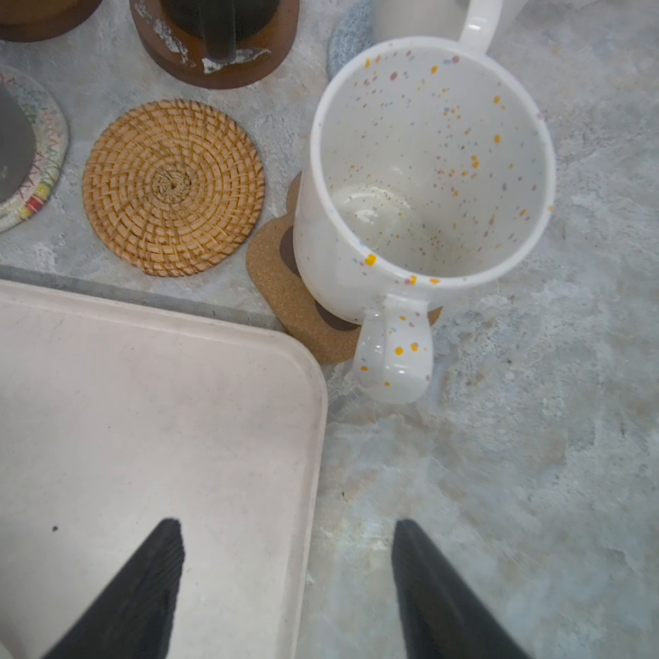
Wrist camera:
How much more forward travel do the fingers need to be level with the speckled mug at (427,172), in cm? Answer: ~14.6 cm
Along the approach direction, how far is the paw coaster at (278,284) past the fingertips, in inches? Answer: ~5.6 in
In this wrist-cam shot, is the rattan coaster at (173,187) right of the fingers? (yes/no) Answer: no
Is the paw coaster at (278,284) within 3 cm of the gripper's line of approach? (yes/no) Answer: yes
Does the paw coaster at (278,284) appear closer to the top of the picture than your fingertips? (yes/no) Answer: yes
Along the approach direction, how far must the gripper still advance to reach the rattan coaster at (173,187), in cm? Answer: ~17.5 cm
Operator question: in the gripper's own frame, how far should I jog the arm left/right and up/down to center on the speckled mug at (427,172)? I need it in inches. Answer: right by 3.0 in, up by 2.7 in
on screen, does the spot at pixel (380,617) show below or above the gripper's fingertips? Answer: below
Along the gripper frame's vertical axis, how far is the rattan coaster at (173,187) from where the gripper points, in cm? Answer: up by 5.8 cm
